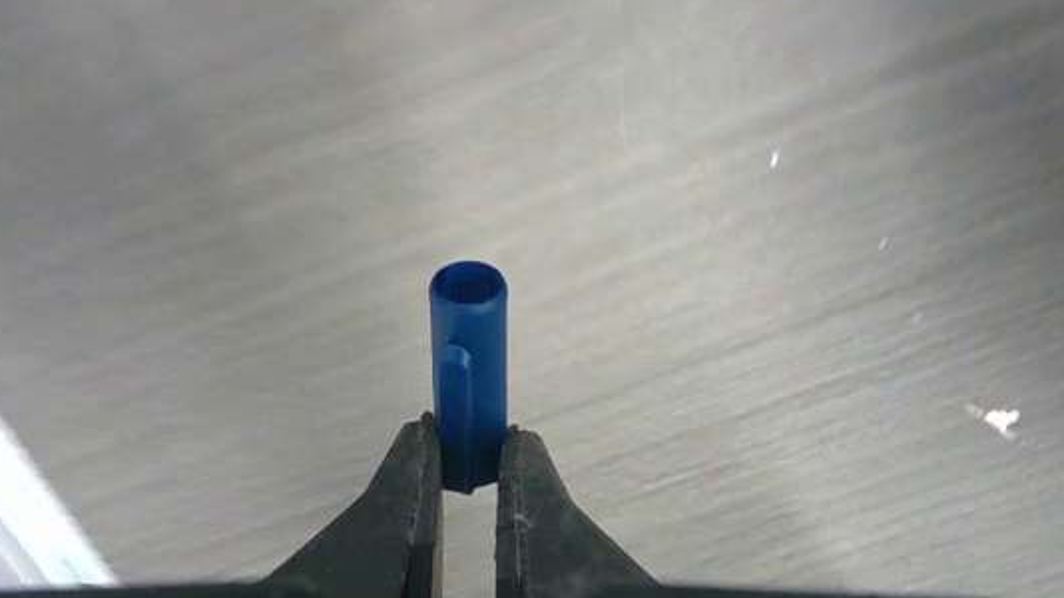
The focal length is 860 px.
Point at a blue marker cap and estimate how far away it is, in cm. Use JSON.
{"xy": [465, 292], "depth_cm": 12.0}
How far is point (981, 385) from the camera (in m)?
0.286
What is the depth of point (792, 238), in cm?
26.5
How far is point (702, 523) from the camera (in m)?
0.311
